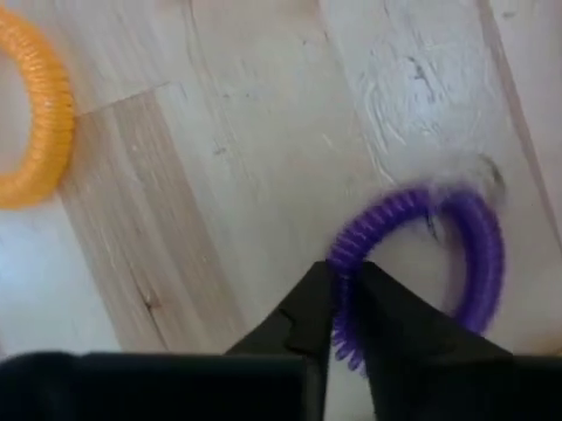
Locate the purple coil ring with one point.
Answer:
[447,263]

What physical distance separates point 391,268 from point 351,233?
0.050ft

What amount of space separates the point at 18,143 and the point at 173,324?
0.066 meters

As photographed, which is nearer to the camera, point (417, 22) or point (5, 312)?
point (417, 22)

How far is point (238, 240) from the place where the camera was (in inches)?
4.18

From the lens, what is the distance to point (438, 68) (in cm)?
9.5

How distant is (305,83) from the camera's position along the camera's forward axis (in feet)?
0.327

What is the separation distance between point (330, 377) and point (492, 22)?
0.340 feet

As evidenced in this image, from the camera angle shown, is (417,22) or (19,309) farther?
(19,309)

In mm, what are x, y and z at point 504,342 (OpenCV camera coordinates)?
(61, 36, 100)

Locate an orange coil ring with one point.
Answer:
(2, 111)

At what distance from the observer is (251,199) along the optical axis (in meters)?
0.105

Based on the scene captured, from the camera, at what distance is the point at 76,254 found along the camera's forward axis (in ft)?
0.367

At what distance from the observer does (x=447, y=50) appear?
0.310 ft

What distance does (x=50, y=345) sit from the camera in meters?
0.116

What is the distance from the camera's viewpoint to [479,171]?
3.81 inches

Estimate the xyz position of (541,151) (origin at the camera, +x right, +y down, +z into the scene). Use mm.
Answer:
(68, -15, 94)

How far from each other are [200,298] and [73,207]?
0.044 meters
